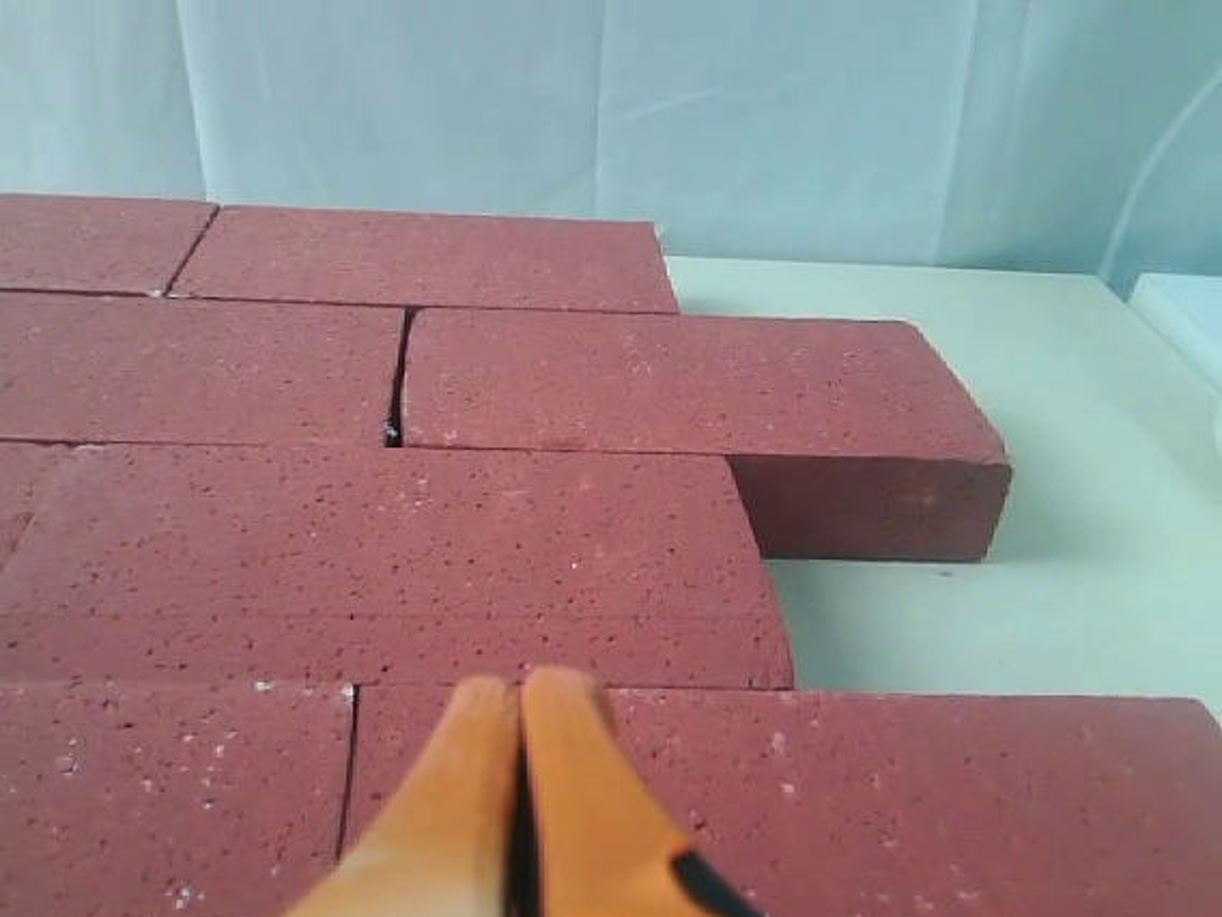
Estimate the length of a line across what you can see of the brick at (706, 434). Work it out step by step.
Actual size ≈ 23.0 cm
Endpoints: (402, 425), (1000, 444)
Size in pixels = √((1000 - 402)² + (444 - 425)²) = 598 px
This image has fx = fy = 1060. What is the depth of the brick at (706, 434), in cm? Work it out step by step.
Depth = focal length · actual size / size in pixels = 1060 · 23.0 / 598 = 40.8 cm
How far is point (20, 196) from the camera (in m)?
0.574
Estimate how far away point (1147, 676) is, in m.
0.381
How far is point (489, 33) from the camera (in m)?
0.628
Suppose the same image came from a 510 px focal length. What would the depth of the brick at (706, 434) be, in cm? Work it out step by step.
Depth = focal length · actual size / size in pixels = 510 · 23.0 / 598 = 19.6 cm
